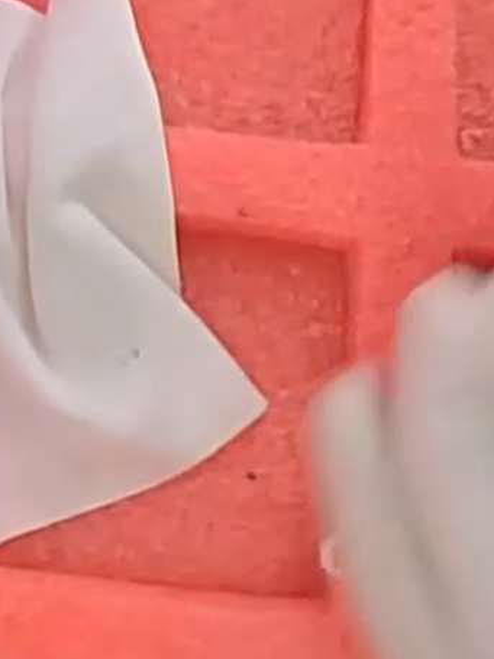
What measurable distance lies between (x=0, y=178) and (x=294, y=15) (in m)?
0.060

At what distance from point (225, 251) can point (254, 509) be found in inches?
1.60

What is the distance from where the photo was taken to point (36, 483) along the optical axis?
0.172m

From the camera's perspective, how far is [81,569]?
171 mm

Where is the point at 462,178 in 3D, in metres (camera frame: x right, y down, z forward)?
(0.033, -0.023, 0.177)

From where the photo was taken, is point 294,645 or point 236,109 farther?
point 236,109

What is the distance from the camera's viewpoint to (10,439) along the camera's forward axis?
0.172 m

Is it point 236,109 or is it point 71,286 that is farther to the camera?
point 236,109

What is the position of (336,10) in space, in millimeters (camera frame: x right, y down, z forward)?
(15, -54, 192)

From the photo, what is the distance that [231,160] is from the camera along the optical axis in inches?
6.90

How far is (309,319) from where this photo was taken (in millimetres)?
182

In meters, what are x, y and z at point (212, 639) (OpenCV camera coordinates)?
(-0.005, 0.043, 0.161)

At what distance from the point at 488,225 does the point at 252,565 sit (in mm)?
63

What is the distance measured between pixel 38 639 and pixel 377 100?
9.5cm

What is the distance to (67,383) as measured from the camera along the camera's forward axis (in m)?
0.168

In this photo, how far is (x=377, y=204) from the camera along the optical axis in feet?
0.577

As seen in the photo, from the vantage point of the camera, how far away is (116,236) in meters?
0.168

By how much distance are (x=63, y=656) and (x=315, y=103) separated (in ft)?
0.313

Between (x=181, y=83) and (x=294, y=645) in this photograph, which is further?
(x=181, y=83)

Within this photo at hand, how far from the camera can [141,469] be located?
0.569 ft

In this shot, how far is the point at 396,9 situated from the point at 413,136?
0.022 m
